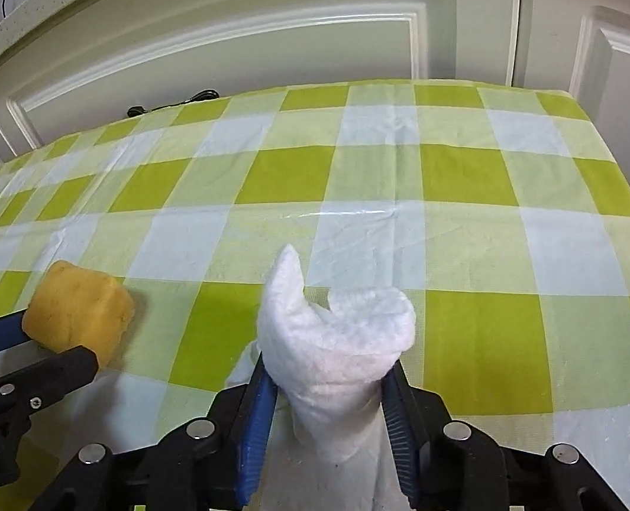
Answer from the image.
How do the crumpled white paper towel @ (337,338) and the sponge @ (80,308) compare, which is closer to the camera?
the crumpled white paper towel
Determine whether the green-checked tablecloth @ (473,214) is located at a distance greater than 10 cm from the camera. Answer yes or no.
yes
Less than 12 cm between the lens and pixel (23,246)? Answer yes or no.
no
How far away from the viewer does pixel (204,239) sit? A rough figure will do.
21 cm
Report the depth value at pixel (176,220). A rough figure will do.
22 cm
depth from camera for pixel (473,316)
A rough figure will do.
15 cm
